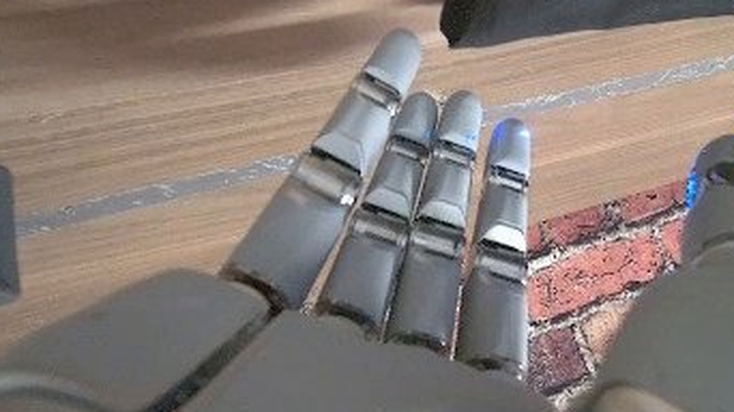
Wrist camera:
- Guess how far the spot at (636,410) is from the lens.
[1] 4 centimetres
[2] 3 centimetres
- [1] 4 centimetres
- Work out how far the spot at (636,410) is from the spot at (310,5).
[1] 8 centimetres
[2] 18 centimetres
- [2] 18 centimetres
- I want to know how far the spot at (310,5) is from the camera.
[1] 19 centimetres
[2] 42 centimetres
- [1] 19 centimetres
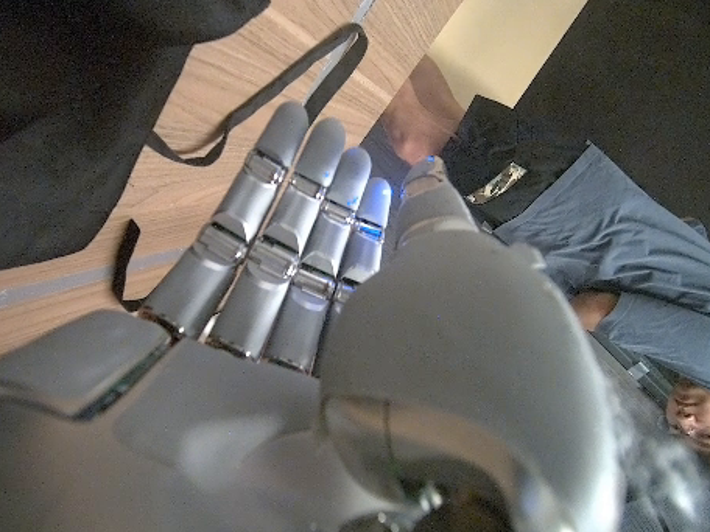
- Guess how far the seated person at (620,255) is from the lens.
[1] 95 centimetres
[2] 411 centimetres
[3] 198 centimetres
[4] 854 centimetres
- [1] 95 centimetres
- Work out how far the seated person at (620,255) is from the spot at (547,84).
[1] 199 centimetres
[2] 42 centimetres
[3] 19 centimetres
[4] 91 centimetres
- [4] 91 centimetres
- I want to know how far the spot at (660,182) is from the camera.
[1] 505 centimetres
[2] 140 centimetres
[3] 958 centimetres
[4] 266 centimetres
- [2] 140 centimetres
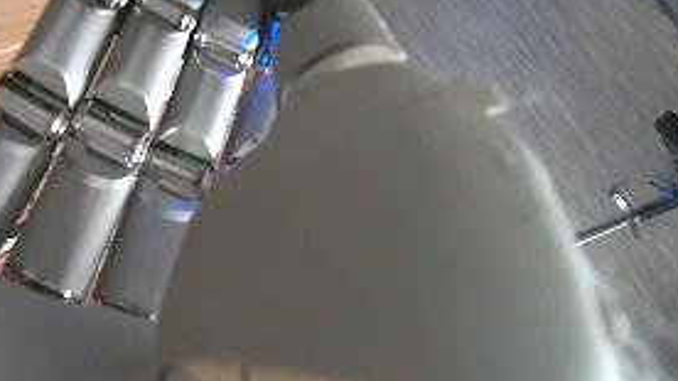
- Guess how far the spot at (644,119) is from the lens.
[1] 274 centimetres
[2] 176 centimetres
- [2] 176 centimetres
- Work out how far the spot at (644,119) is from the spot at (578,50).
[1] 44 centimetres
[2] 7 centimetres
[3] 24 centimetres
[4] 13 centimetres
- [3] 24 centimetres
- I want to know how far the spot at (467,15) is from the camera.
[1] 75 centimetres
[2] 177 centimetres
[3] 115 centimetres
[4] 49 centimetres
- [2] 177 centimetres
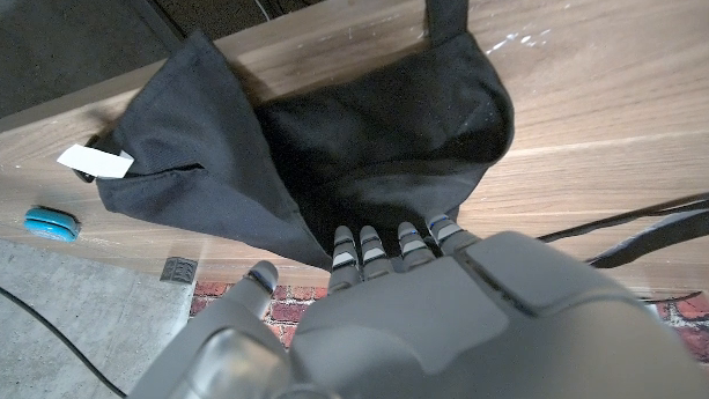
- Guess how far the spot at (288,331) is from the lens.
[1] 83 centimetres
[2] 149 centimetres
[3] 268 centimetres
- [1] 83 centimetres
- Work out how far the spot at (449,82) is from the apron at (360,145).
[1] 4 centimetres
[2] 6 centimetres
- [2] 6 centimetres
- I want to know how far the apron at (360,145) is from the camera.
[1] 18 centimetres
[2] 4 centimetres
[3] 8 centimetres
[4] 2 centimetres
- [1] 18 centimetres
